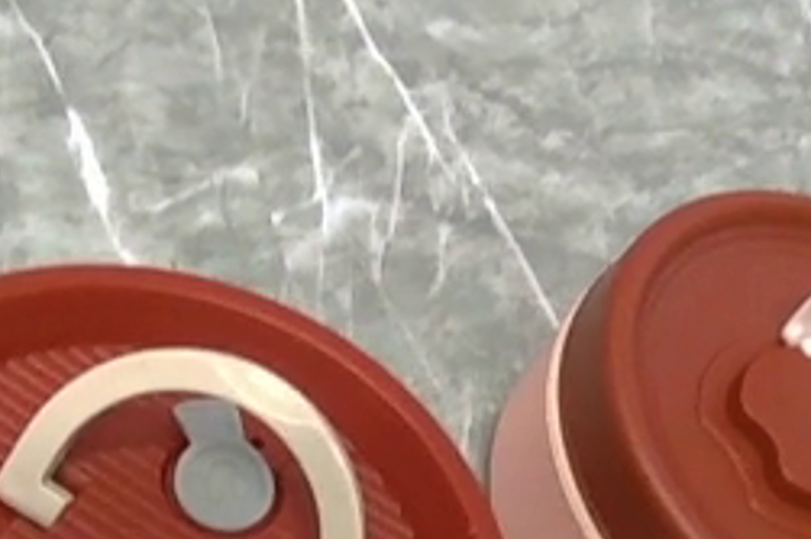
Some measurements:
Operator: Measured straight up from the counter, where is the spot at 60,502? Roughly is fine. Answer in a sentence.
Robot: The spot at 60,502 is 7 cm above the counter.
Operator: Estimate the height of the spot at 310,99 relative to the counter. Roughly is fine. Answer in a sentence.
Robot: Relative to the counter, the height of the spot at 310,99 is 0 cm.
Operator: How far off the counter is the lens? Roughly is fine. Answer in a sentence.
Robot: The camera is 23 cm above the counter.
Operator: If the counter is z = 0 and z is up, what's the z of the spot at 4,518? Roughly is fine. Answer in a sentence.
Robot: The spot at 4,518 is 6 cm above the counter.
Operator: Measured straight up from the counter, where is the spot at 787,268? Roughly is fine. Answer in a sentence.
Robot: Measured up from the counter, the spot at 787,268 is at 6 cm.
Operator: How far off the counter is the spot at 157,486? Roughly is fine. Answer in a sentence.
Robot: Relative to the counter, the height of the spot at 157,486 is 7 cm.
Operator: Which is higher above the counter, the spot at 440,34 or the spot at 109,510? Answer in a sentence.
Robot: Of the spot at 440,34 and the spot at 109,510, the spot at 109,510 is higher.
